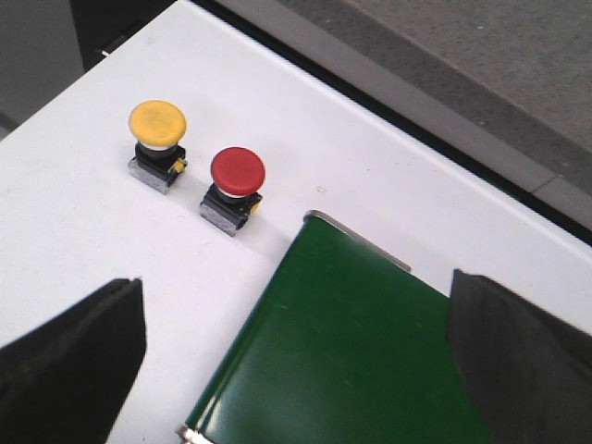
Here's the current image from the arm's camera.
Q: How wide is the red button seen at <237, 168> where the fingers would close on it?
(a) 5.8 cm
(b) 3.7 cm
A: b
